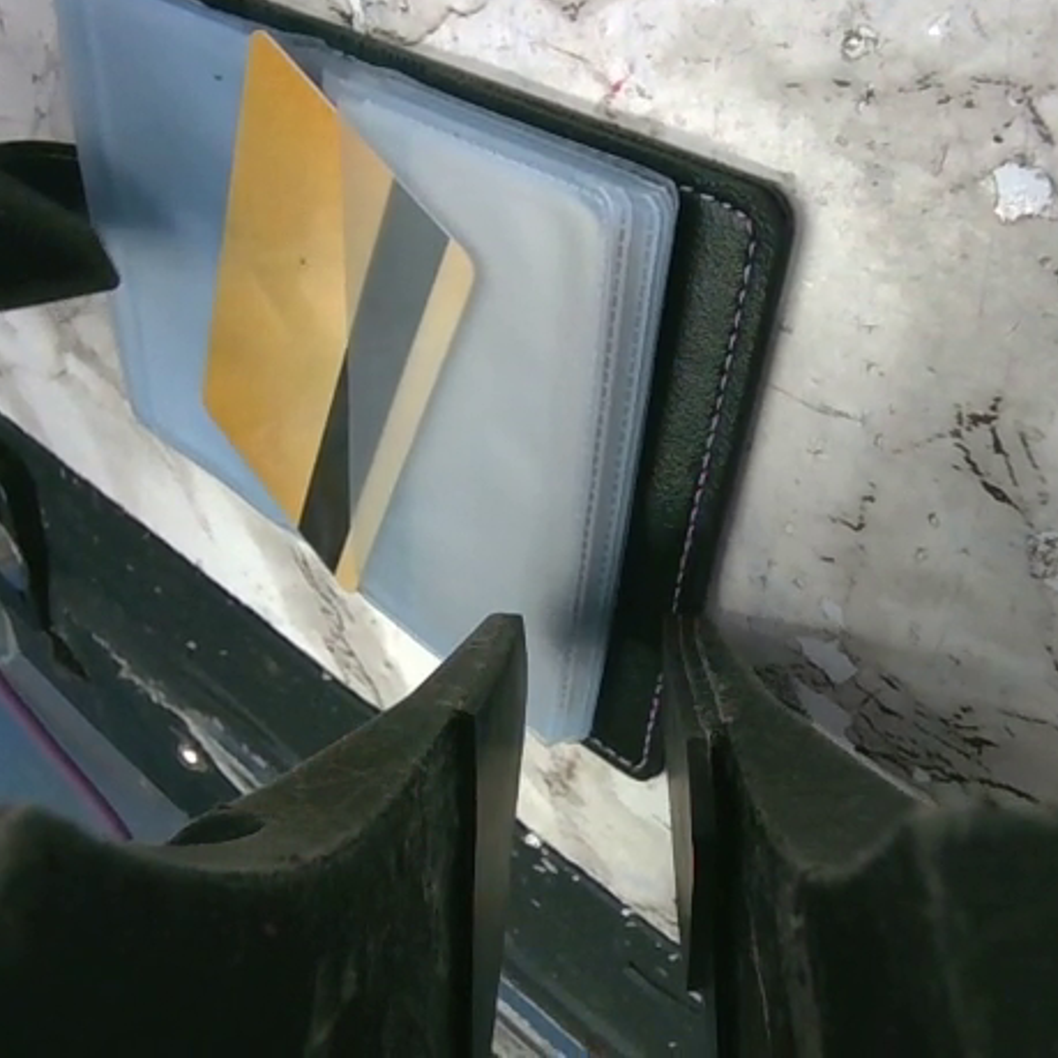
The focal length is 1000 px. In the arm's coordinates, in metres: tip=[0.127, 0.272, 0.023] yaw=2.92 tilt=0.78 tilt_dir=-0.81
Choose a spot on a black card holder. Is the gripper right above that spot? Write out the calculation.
Black card holder: at (734, 210)
Going straight down, the gripper lands at: (619, 620)
Gap right in the picture ≈ 0.017 m
Gap up in the picture ≈ 0.062 m
Picture right, in the arm's axes = (cos(yaw), sin(yaw)) = (cos(2.92), sin(2.92)) = (-0.976, 0.220)
Picture up, in the arm's axes = (-sin(yaw), cos(yaw)) = (-0.220, -0.976)
Move = gap right × picture right + gap up × picture up = 0.017 × (-0.976, 0.220) + 0.062 × (-0.220, -0.976) = (-0.030, -0.057) m
Goal = tip + move = (0.127, 0.272) + (-0.030, -0.057) = (0.097, 0.215) m
Length of the move = √((-0.030)² + (-0.057)²) = 0.064 m
Lined up (within 0.02 m)? 0.064 ≥ 0.02, so no
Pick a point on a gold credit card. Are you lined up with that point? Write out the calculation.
Gold credit card: at (346, 273)
Going straight down, the gripper lands at: (619, 620)
Gap right in the picture ≈ -0.047 m
Gap up in the picture ≈ 0.047 m
Picture right, in the arm's axes = (cos(yaw), sin(yaw)) = (cos(2.92), sin(2.92)) = (-0.976, 0.220)
Picture up, in the arm's axes = (-sin(yaw), cos(yaw)) = (-0.220, -0.976)
Move = gap right × picture right + gap up × picture up = -0.047 × (-0.976, 0.220) + 0.047 × (-0.220, -0.976) = (0.036, -0.056) m
Goal = tip + move = (0.127, 0.272) + (0.036, -0.056) = (0.163, 0.216) m
Length of the move = √(0.036² + (-0.056)²) = 0.067 m
Lined up (within 0.02 m)? 0.067 ≥ 0.02, so no
